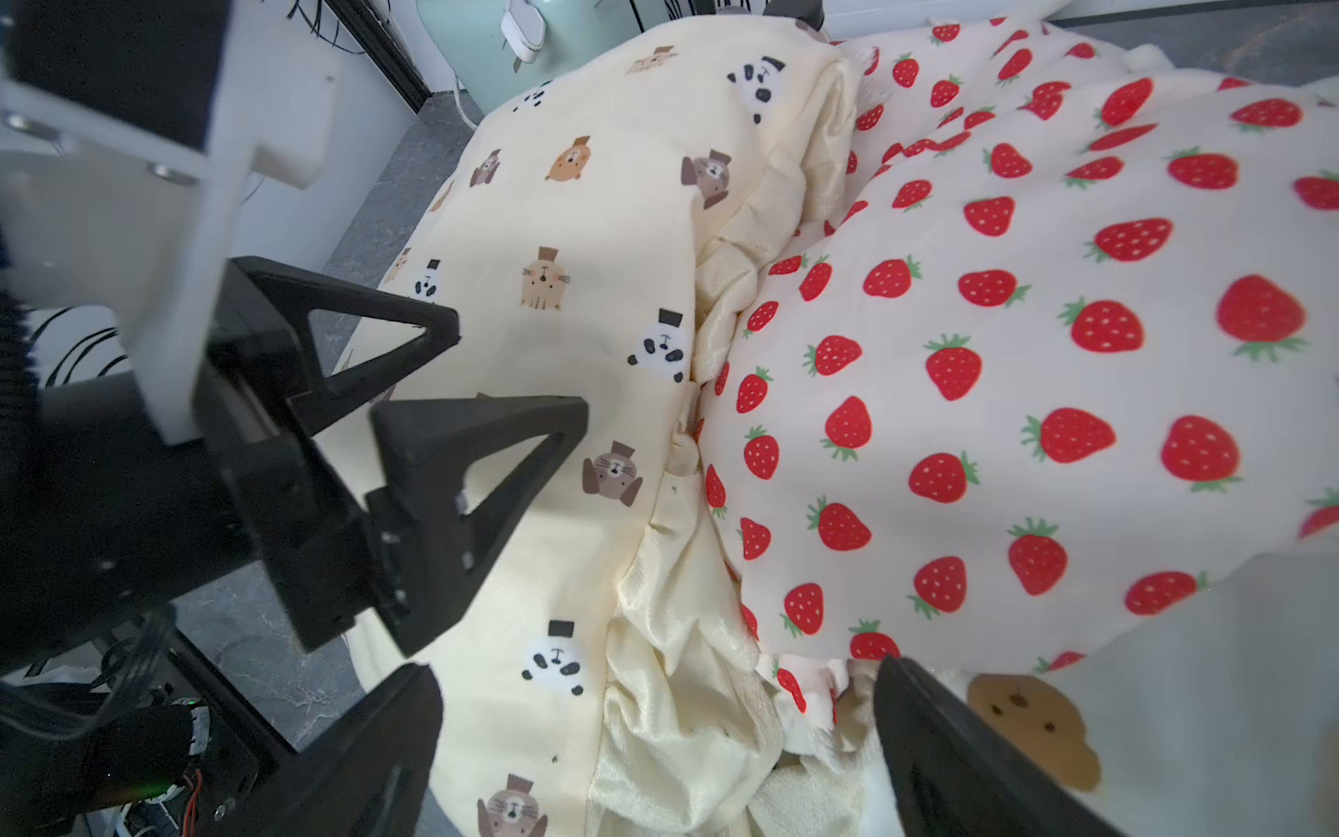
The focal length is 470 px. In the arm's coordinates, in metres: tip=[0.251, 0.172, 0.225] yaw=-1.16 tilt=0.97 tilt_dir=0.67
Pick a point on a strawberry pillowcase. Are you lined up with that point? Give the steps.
Strawberry pillowcase: pixel (1020, 405)
Going straight down, the gripper lands at: (761, 676)
Gap right in the picture ≈ 0.098 m
Gap up in the picture ≈ 0.073 m
Picture right, in the arm's axes = (cos(yaw), sin(yaw)) = (cos(-1.16), sin(-1.16)) = (0.399, -0.917)
Picture up, in the arm's axes = (-sin(yaw), cos(yaw)) = (0.917, 0.399)
Move = gap right × picture right + gap up × picture up = 0.098 × (0.399, -0.917) + 0.073 × (0.917, 0.399) = (0.106, -0.061) m
Target = tip + move = (0.251, 0.172) + (0.106, -0.061) = (0.357, 0.111) m
Length of the move = √(0.106² + (-0.061)²) = 0.122 m
Lined up (within 0.02 m)? 0.122 ≥ 0.02, so no
